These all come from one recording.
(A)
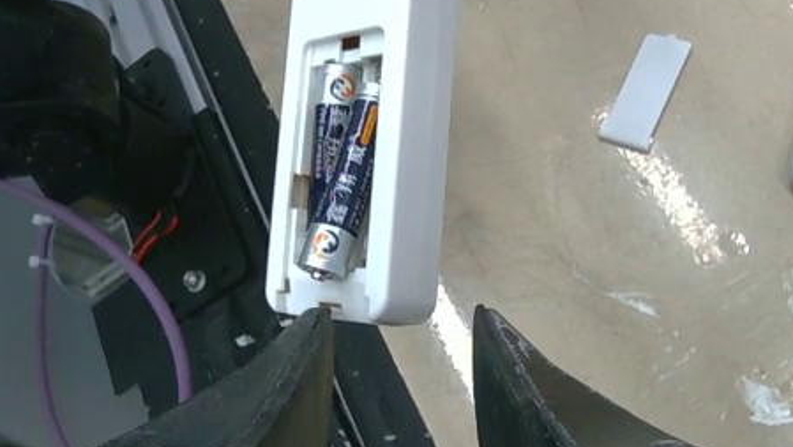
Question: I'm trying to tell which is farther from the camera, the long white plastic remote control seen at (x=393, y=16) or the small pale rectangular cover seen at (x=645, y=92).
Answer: small pale rectangular cover

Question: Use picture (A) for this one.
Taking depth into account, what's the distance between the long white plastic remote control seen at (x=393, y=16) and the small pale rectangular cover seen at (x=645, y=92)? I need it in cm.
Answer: 24.4

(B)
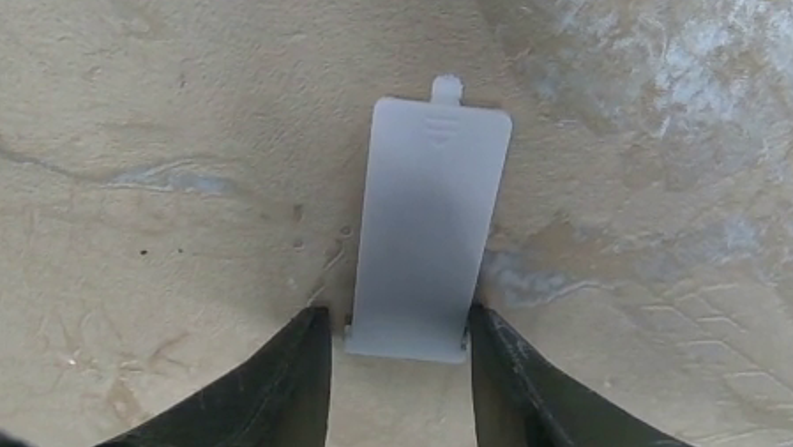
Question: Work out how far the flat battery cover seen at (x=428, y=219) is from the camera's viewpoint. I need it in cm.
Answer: 13.4

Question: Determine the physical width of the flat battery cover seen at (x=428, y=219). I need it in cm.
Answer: 2.5

